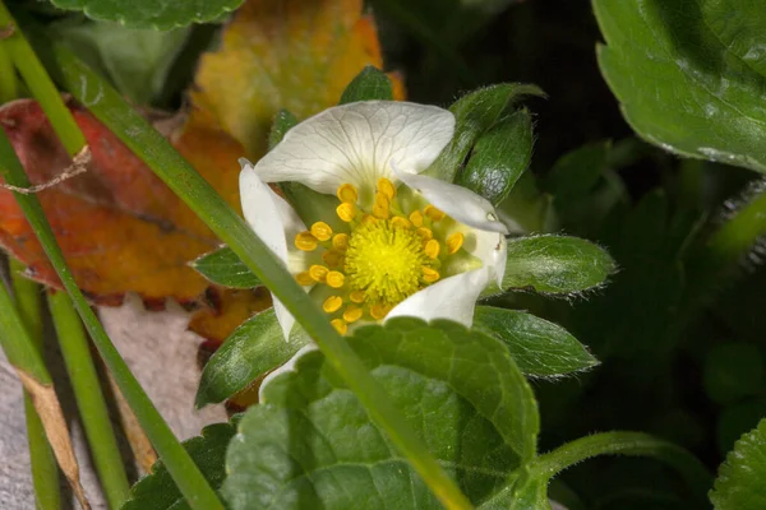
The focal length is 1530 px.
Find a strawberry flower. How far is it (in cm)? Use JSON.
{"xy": [375, 218], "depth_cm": 11.7}
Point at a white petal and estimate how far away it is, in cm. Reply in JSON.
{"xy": [358, 144], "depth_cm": 11.3}
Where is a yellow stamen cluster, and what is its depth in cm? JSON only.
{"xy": [375, 255], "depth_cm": 11.5}
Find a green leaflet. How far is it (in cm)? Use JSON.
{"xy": [534, 342], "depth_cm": 11.0}
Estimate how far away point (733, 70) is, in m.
0.12
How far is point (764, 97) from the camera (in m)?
0.12
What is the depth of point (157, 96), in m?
0.14
